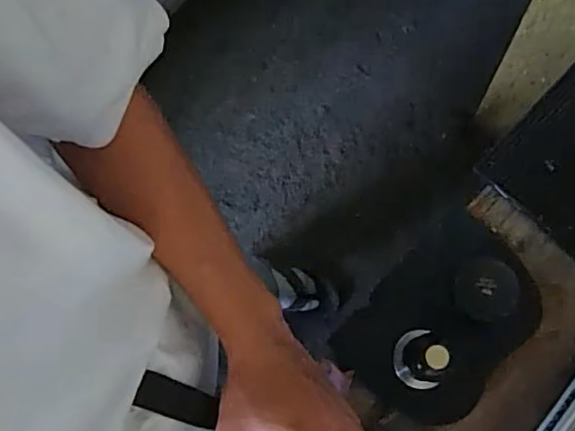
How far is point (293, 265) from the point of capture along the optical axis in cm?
139.5

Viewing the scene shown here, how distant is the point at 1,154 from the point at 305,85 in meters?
1.328

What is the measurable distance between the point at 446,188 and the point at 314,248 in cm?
36.2

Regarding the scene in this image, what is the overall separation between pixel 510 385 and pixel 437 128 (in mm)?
938

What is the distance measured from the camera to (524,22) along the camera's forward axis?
3.351 feet

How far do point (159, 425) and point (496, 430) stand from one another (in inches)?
13.02

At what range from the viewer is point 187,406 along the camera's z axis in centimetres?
41.0

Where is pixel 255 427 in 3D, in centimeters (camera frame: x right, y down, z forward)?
(-2.1, 14.5, 38.8)

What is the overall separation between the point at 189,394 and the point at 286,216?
40.78 inches

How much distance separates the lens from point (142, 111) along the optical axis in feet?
1.201

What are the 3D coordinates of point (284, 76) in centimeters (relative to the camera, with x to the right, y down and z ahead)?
(-0.4, -37.6, 151.5)

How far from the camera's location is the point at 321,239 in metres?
1.403

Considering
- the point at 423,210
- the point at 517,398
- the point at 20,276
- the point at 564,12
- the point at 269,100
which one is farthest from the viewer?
the point at 269,100

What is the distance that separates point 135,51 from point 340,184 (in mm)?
1139

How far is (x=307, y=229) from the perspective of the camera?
55.79 inches

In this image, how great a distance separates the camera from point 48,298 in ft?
0.949

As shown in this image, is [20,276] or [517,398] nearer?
[20,276]

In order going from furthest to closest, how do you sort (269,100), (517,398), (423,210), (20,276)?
1. (269,100)
2. (423,210)
3. (517,398)
4. (20,276)

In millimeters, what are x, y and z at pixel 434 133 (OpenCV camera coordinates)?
(376, -209, 1392)

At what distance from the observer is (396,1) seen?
5.004ft

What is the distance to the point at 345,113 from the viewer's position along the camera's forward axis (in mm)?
1469

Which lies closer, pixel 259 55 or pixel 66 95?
pixel 66 95
